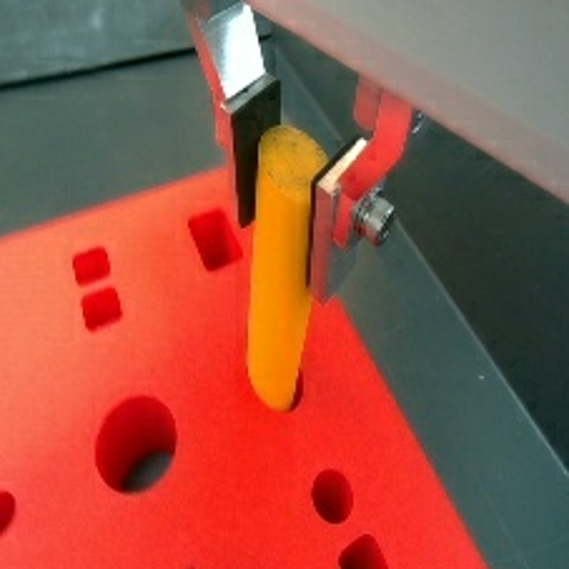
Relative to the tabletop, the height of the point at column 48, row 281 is 0.05 m.
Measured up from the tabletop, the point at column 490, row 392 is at 0.00 m.
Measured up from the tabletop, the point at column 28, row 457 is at 0.05 m.
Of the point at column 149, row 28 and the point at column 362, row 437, the point at column 362, row 437 is higher.
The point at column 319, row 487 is 0.04 m above the tabletop.
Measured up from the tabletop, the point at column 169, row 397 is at 0.05 m.
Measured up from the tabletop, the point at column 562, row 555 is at 0.00 m.
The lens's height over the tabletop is 0.22 m.
